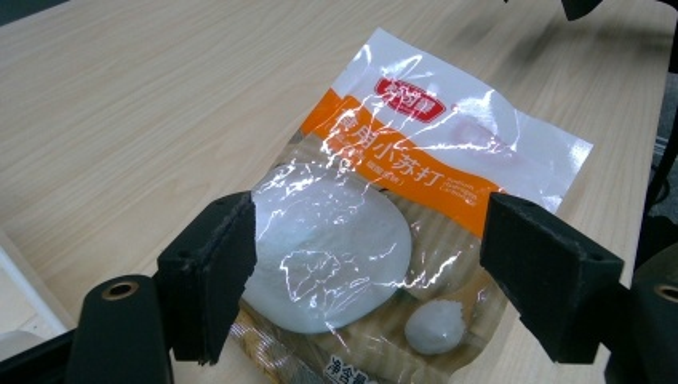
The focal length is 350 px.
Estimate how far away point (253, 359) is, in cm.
14.9
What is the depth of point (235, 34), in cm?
35.2
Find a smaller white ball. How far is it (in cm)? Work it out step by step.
Position in the image: (434, 327)
Edge pixels: (405, 327), (466, 327)
Size in the image = 466 - 405 = 61 px
Actual size ≈ 2.6 cm
Depth = focal length * actual size / size in the image = 350 * 2.6 / 61 = 14.9 cm
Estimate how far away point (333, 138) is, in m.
0.200
